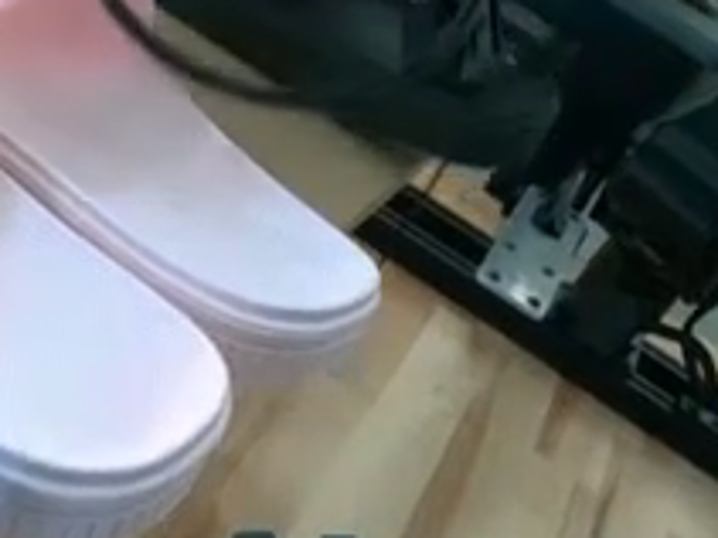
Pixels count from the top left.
I need to know which is nearer the camera, point (110,131) or point (559,229). Tell me briefly.
Answer:
Point (110,131) is nearer the lens.
Estimate depth: point (69,342). Round it. Tell me briefly.
Answer:
Close to 24 cm.
how far is point (134,223) from point (573,471) in real life
Round it. Tell me briefly.
Answer:
Best guess: 42 cm.
